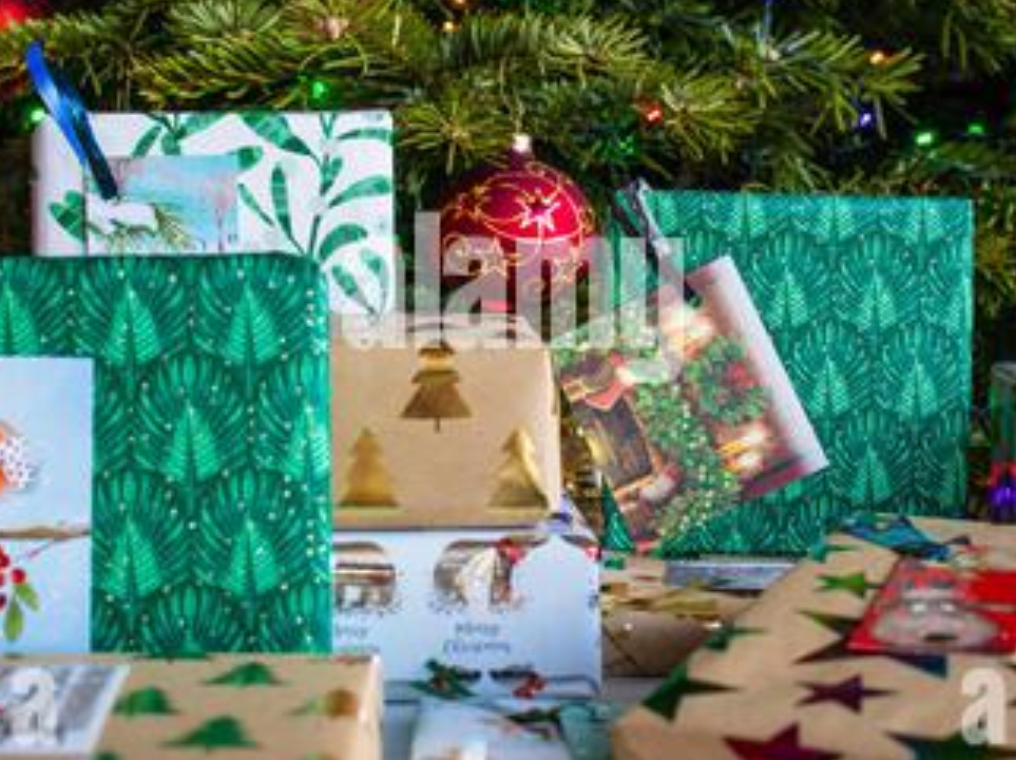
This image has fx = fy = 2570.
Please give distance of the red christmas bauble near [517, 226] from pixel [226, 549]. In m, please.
About 0.40 metres
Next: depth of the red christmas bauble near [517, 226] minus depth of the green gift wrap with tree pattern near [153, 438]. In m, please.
About 0.34 metres
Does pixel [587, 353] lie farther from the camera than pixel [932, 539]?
Yes
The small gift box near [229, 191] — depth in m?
About 1.37 metres
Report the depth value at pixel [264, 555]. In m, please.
About 1.15 metres
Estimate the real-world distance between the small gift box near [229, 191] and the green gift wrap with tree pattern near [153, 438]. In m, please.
About 0.25 metres
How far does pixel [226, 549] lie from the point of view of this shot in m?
About 1.15 metres
